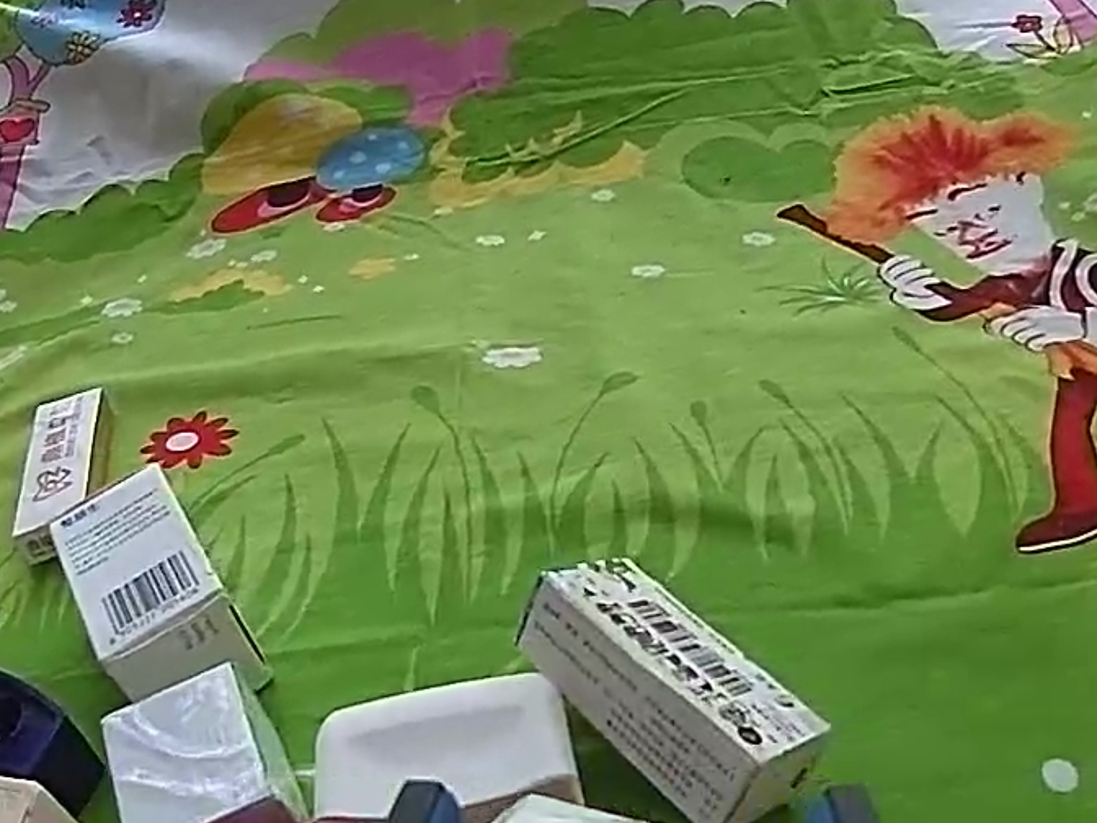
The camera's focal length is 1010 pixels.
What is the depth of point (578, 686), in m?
0.234
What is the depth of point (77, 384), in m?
0.382
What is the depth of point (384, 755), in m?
0.225
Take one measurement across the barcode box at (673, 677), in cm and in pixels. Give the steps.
Real span ≈ 3.8 cm
Endpoints: (614, 751), (713, 629)
Span in pixels = √((713 − 614)² + (751 − 629)²) = 157 px
